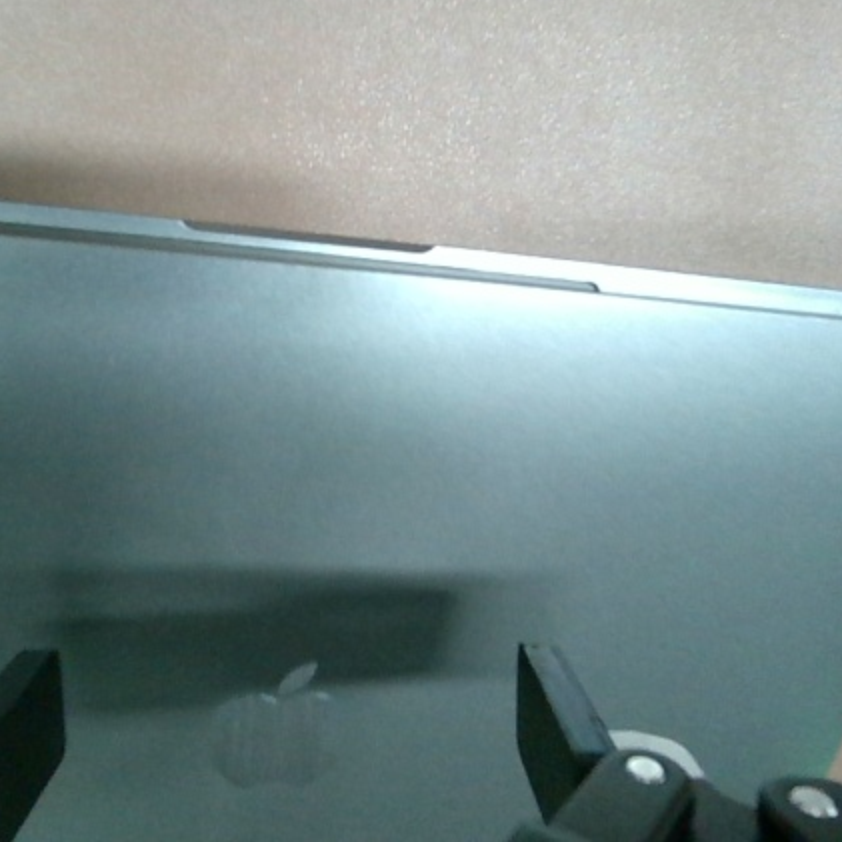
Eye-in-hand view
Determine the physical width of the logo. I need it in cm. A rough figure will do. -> ~3cm.
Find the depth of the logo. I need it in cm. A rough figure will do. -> ~18cm.
